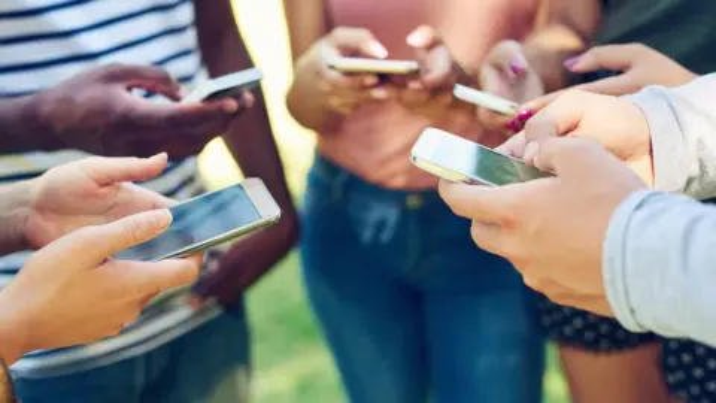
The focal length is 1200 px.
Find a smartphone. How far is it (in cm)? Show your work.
Position in the image: (211, 221)
Endpoints: (115, 257), (272, 197)
Size in the image = sqrt((272 - 115)^2 + (257 - 197)^2) = 168 px
Real size: about 12.0 cm
Depth = focal length * real size / size in the image = 1200 * 12.0 / 168 = 85.7 cm
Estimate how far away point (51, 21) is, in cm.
87.8
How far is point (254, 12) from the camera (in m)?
1.11
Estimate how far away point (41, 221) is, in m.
0.88
